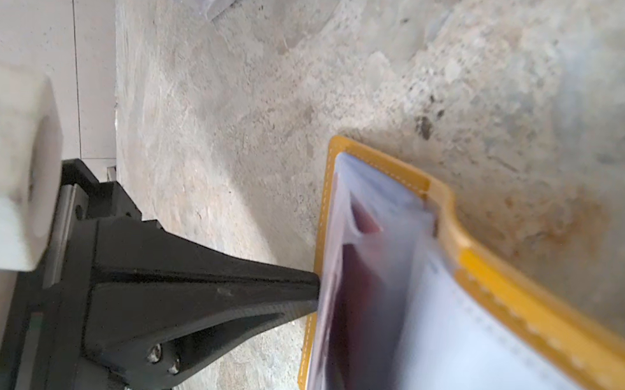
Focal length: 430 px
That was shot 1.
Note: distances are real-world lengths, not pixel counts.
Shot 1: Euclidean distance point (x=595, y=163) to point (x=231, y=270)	10.6 cm
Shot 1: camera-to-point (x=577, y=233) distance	9.1 cm
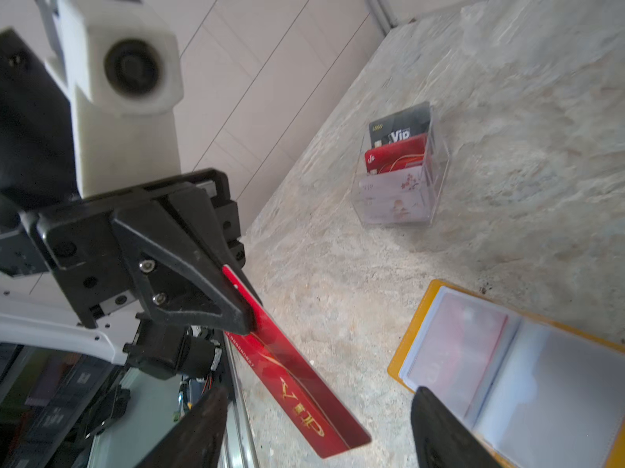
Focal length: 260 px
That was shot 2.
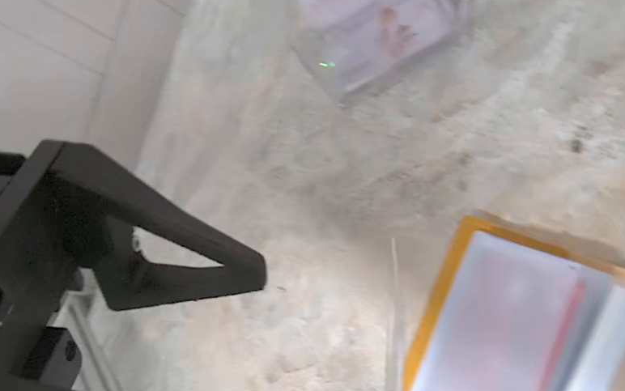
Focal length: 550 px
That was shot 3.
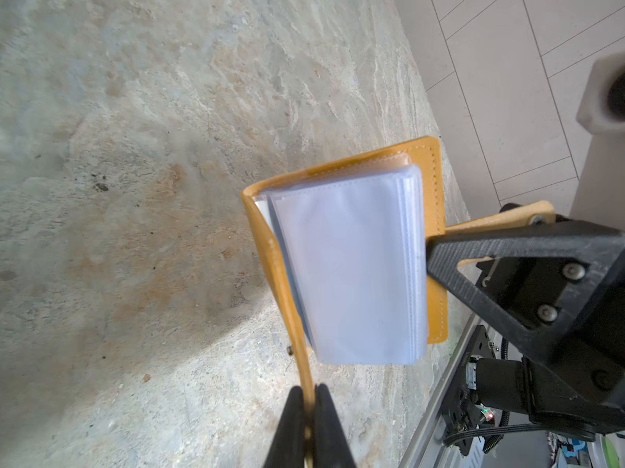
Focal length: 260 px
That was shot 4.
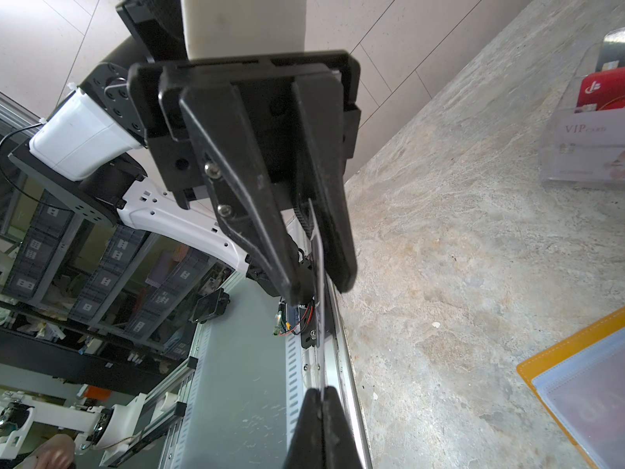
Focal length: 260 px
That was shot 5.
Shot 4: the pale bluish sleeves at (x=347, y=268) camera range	9.9 cm
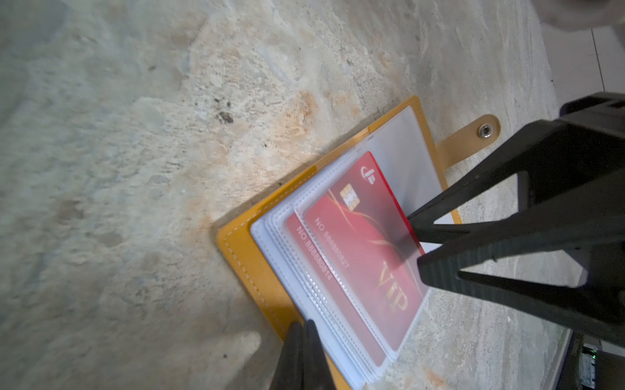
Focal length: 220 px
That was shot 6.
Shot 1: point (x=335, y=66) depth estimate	15.8 cm
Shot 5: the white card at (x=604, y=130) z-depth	24.8 cm
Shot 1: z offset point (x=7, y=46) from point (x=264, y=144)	34.1 cm
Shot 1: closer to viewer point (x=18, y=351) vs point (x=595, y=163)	Point (x=595, y=163)
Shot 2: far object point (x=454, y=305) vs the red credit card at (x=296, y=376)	Point (x=454, y=305)
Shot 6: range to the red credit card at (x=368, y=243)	11.1 cm
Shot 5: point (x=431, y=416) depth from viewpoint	25.7 cm
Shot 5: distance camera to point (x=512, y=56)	45.7 cm
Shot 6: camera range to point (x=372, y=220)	11.4 cm
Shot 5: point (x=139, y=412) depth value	78.9 cm
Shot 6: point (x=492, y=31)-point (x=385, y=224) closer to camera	Point (x=385, y=224)
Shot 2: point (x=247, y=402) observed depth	38.3 cm
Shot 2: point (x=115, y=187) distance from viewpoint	14.0 cm
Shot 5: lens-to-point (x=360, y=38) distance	56.8 cm
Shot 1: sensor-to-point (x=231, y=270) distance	14.6 cm
